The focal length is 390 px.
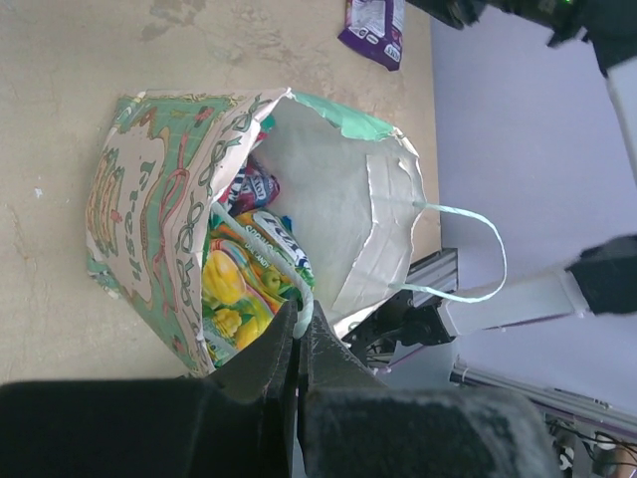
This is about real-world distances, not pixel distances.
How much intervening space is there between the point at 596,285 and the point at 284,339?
427mm

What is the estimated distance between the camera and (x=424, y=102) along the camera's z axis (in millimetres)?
761

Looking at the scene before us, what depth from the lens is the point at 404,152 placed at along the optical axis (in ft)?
0.956

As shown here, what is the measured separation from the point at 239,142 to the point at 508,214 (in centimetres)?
72.9

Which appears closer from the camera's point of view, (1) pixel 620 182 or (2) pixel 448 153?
(1) pixel 620 182

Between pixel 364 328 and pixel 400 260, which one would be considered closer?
pixel 400 260

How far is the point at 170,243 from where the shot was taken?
0.635ft

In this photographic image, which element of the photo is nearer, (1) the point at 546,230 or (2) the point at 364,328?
(2) the point at 364,328

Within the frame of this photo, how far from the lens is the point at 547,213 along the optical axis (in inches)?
28.85

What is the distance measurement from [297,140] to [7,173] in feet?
0.799

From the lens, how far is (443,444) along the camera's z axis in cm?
3.0

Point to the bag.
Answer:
[140,220]

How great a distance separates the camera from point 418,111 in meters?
0.749

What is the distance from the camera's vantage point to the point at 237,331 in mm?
307

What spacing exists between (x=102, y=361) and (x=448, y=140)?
743mm

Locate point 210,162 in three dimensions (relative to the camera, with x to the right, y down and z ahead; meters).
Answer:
(-0.055, -0.039, 0.189)

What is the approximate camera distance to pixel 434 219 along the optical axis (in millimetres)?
827

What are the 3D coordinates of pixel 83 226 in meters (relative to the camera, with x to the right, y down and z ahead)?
(-0.227, -0.015, 0.362)
